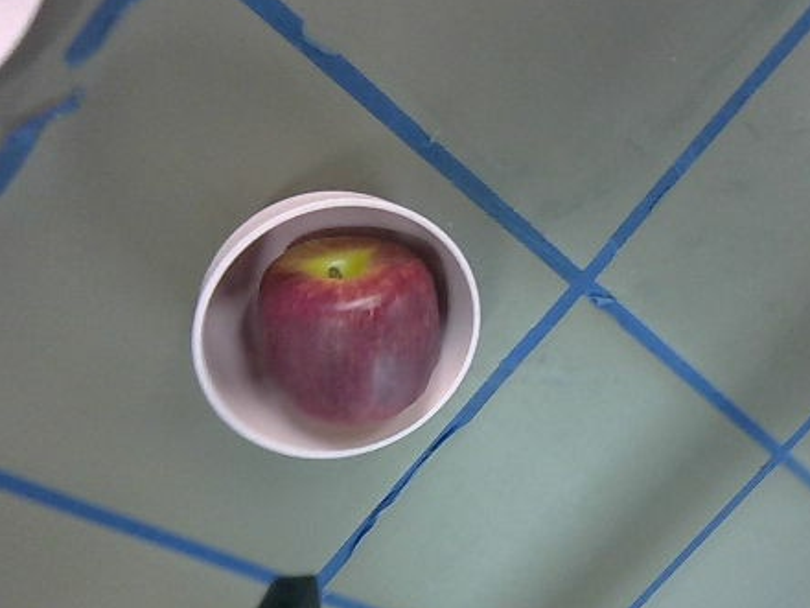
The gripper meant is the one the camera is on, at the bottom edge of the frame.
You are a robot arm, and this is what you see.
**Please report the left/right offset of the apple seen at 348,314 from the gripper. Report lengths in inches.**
Left 3.2in

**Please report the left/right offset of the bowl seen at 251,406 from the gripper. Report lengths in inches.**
Left 5.1in

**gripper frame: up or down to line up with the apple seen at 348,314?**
Up

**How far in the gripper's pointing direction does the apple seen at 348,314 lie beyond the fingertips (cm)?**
Approx. 19.0cm

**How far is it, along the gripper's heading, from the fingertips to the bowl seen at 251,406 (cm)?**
Approx. 21.2cm

